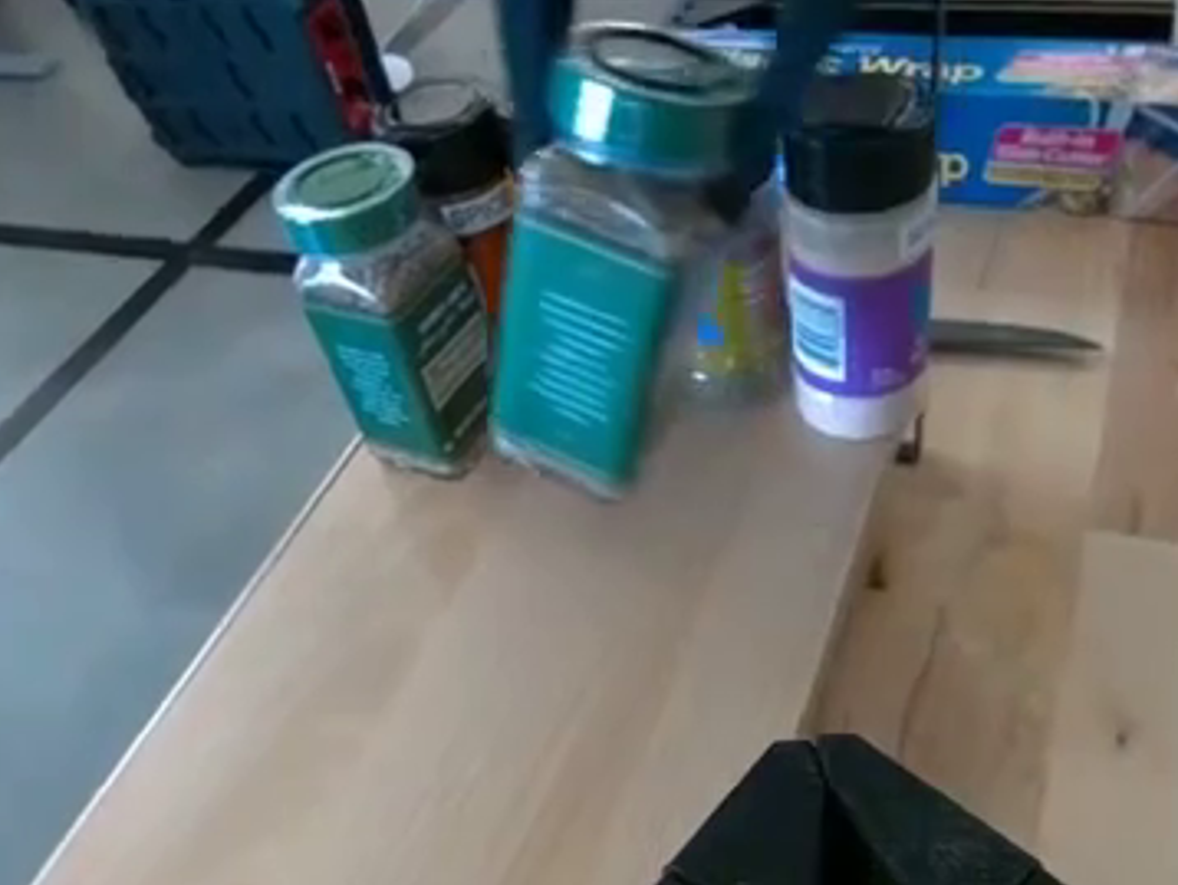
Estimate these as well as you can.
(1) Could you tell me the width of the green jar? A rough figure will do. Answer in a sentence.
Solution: The physical width of the green jar comes out to 54 millimeters.
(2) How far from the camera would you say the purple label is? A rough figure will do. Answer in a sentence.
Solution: Along the camera's viewing axis, the purple label is 321 millimeters out.
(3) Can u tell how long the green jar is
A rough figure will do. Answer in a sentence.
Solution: At full length, the green jar measures close to 109 millimeters.
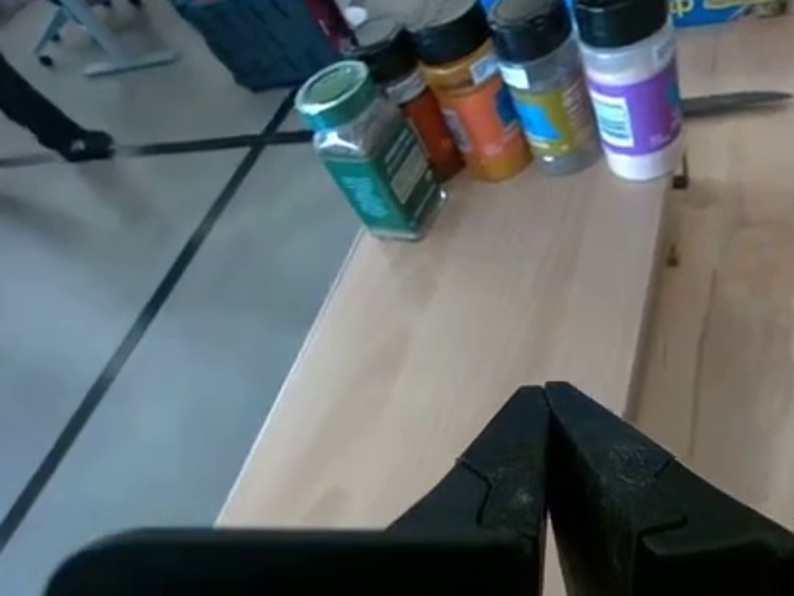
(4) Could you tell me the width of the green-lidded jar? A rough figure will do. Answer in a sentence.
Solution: The physical width of the green-lidded jar comes out to 56 millimeters.
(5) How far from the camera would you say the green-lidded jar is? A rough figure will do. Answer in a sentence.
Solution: Along the camera's viewing axis, the green-lidded jar is 343 millimeters out.
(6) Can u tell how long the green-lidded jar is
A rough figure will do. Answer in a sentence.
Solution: At full length, the green-lidded jar measures close to 106 millimeters.
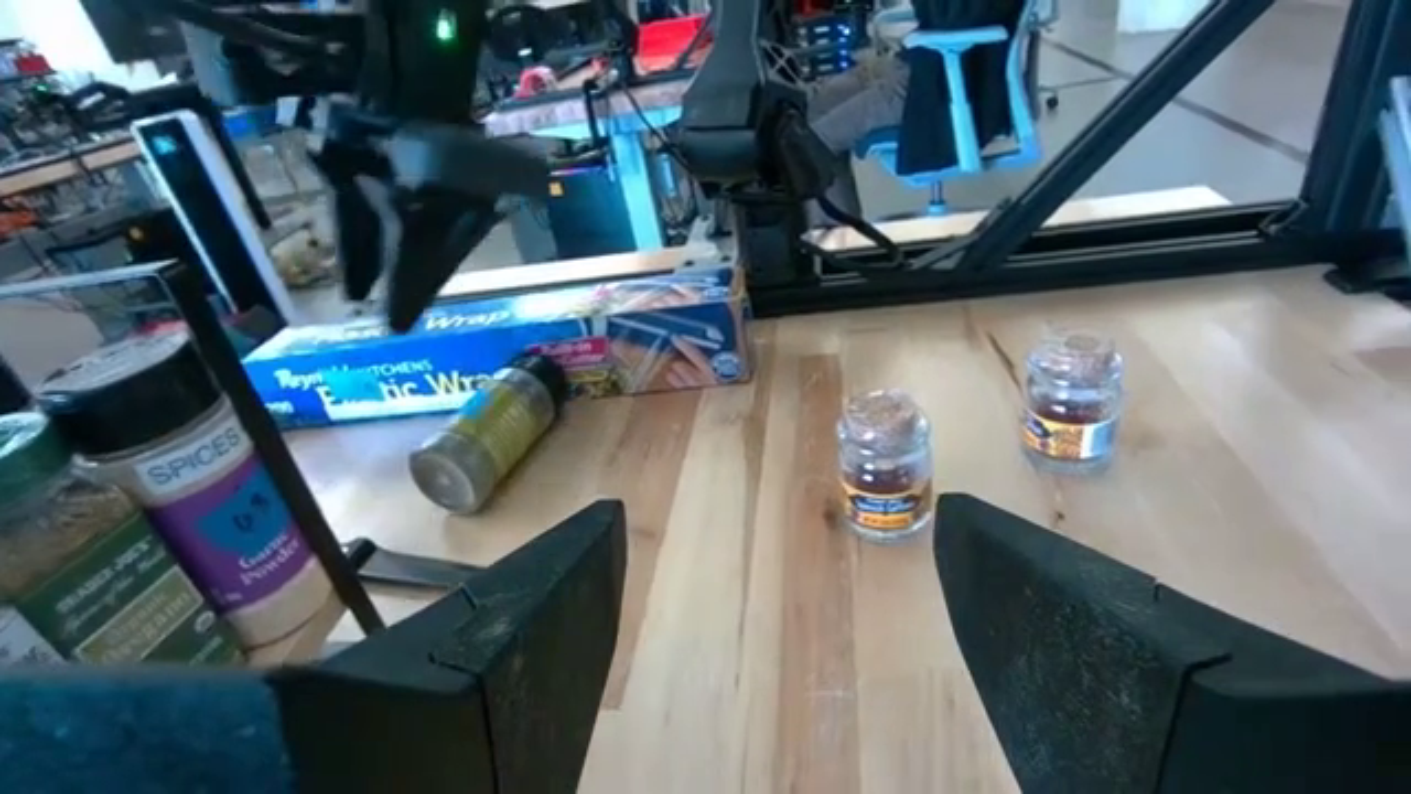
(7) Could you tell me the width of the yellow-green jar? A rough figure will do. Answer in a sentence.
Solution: The physical width of the yellow-green jar comes out to 45 millimeters.
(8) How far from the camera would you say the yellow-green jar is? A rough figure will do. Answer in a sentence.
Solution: Along the camera's viewing axis, the yellow-green jar is 391 millimeters out.
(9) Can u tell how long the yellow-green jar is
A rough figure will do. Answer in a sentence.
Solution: At full length, the yellow-green jar measures close to 114 millimeters.
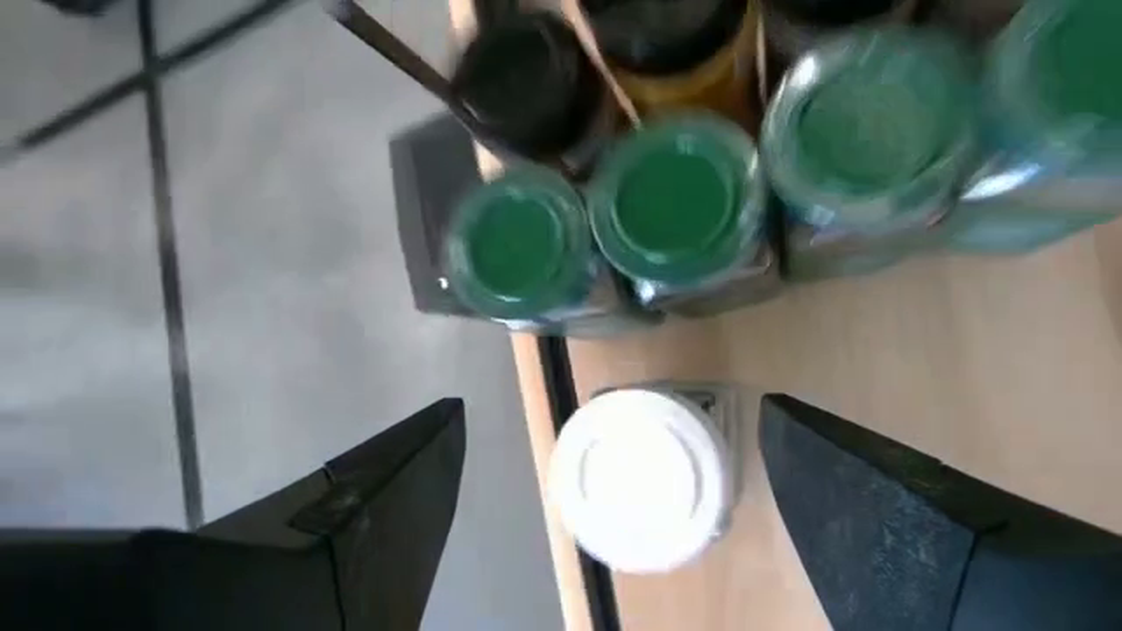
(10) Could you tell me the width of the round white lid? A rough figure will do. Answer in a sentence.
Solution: The physical width of the round white lid comes out to 49 millimeters.
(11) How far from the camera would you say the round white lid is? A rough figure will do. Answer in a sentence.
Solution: Along the camera's viewing axis, the round white lid is 140 millimeters out.
